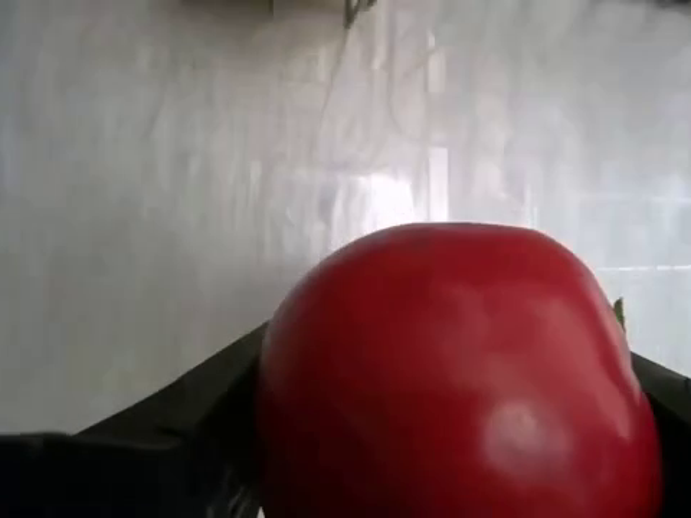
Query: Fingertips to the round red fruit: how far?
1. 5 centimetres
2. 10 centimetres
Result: 1. 5 centimetres
